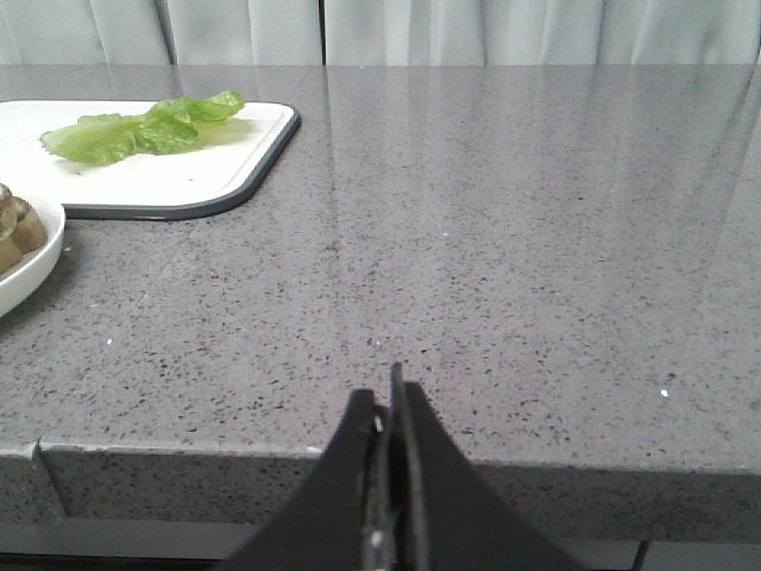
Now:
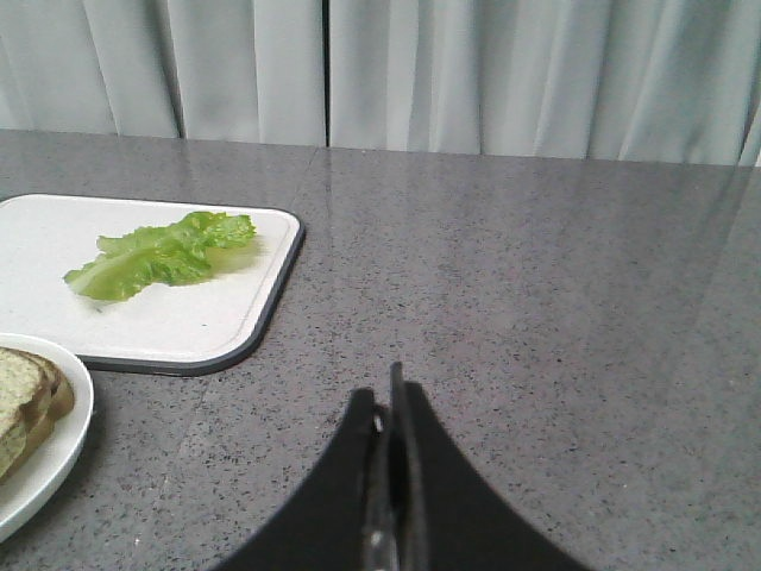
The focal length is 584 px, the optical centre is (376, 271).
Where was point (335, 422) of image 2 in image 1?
[335, 250]
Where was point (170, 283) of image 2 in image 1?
[155, 153]
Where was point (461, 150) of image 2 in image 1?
[464, 62]
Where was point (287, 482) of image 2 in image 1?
[282, 292]
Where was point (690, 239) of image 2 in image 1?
[714, 112]
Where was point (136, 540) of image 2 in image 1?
[108, 340]
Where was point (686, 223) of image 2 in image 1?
[708, 102]
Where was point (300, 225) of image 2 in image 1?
[294, 113]
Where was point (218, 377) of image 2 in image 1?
[205, 221]
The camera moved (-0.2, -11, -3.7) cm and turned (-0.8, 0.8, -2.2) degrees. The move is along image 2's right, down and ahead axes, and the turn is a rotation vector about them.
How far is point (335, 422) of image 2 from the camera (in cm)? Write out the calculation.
Match in image 1: (335, 250)
Lens distortion: small
Corrected for the turn = (335, 250) rotated by (0.8, -0.8, 2.2) degrees = (328, 240)
Shift in y = 240 - 422 = -182 px
Pixels from centre = 240 - 271 = -31 px
Depth = (focal length * move down - pixels from centre * move ahead) / shift = (584 * (-11) - (-31) * (-3.7)) / (-182) = (-6424 - 114.7) / (-182) = -6538.7 / (-182) = 35.9 cm
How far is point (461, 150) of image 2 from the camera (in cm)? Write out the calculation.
Match in image 1: (464, 62)
Lens distortion: small
Corrected for the turn = (464, 62) rotated by (0.8, -0.8, 2.2) degrees = (464, 57)
Shift in y = 57 - 150 = -93 px
Pixels from centre = 57 - 271 = -214 px
Depth = (focal length * move down - pixels from centre * move ahead) / shift = (584 * (-11) - (-214) * (-3.7)) / (-93) = (-6424 - 791.8) / (-93) = -7215.8 / (-93) = 77.6 cm
